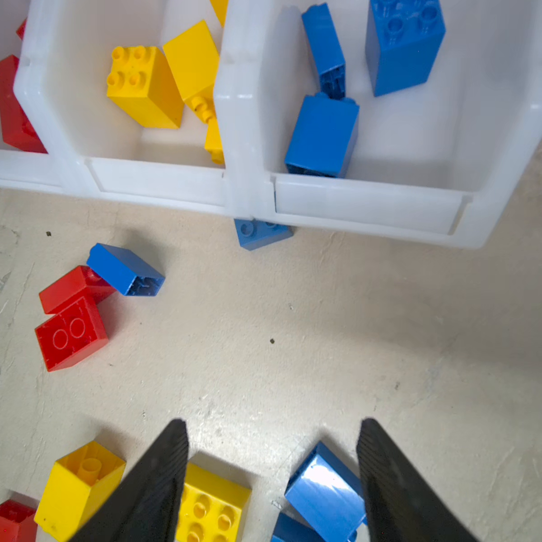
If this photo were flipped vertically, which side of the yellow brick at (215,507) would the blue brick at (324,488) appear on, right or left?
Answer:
Right
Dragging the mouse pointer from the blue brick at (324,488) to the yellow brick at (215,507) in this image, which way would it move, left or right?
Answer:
Left
